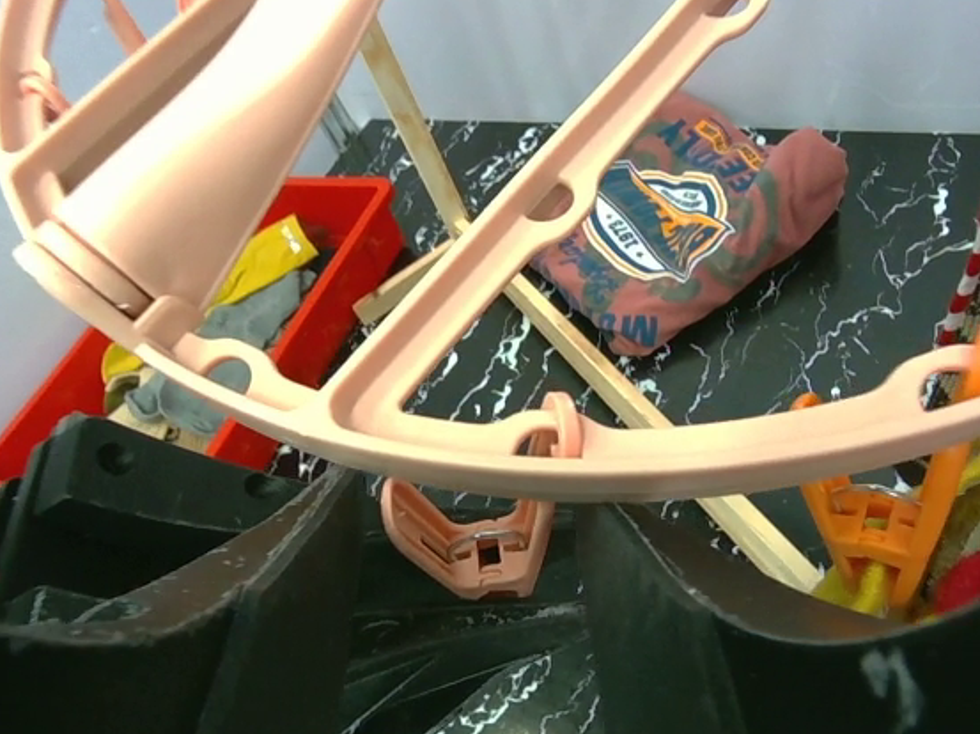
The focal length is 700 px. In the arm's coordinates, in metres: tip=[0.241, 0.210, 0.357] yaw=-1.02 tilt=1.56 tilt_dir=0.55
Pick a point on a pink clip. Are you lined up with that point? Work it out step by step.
Pink clip: at (488, 557)
Where the gripper would land if it went straight down: (461, 482)
Error right in the picture ≈ -0.001 m
Error up in the picture ≈ -0.008 m
Picture right, in the arm's axes = (cos(yaw), sin(yaw)) = (cos(-1.02), sin(-1.02)) = (0.523, -0.852)
Picture up, in the arm's axes = (-sin(yaw), cos(yaw)) = (0.852, 0.523)
Move = error right × picture right + error up × picture up = -0.001 × (0.523, -0.852) + (-0.008) × (0.852, 0.523) = (-0.007, -0.003) m
Target = tip + move = (0.241, 0.210) + (-0.007, -0.003) = (0.234, 0.207) m
Distance to move = √((-0.007)² + (-0.003)²) = 0.008 m
Lined up (within 0.02 m)? 0.008 < 0.02, so yes
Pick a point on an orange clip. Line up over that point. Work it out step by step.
Orange clip: at (901, 539)
Where the gripper would land if it went straight down: (461, 482)
Error right in the picture ≈ 0.085 m
Error up in the picture ≈ -0.012 m
Picture right, in the arm's axes = (cos(yaw), sin(yaw)) = (cos(-1.02), sin(-1.02)) = (0.523, -0.852)
Picture up, in the arm's axes = (-sin(yaw), cos(yaw)) = (0.852, 0.523)
Move = error right × picture right + error up × picture up = 0.085 × (0.523, -0.852) + (-0.012) × (0.852, 0.523) = (0.034, -0.079) m
Target = tip + move = (0.241, 0.210) + (0.034, -0.079) = (0.275, 0.131) m
Distance to move = √(0.034² + (-0.079)²) = 0.086 m
Lined up before the move (within 0.02 m)? 0.086 ≥ 0.02, so no
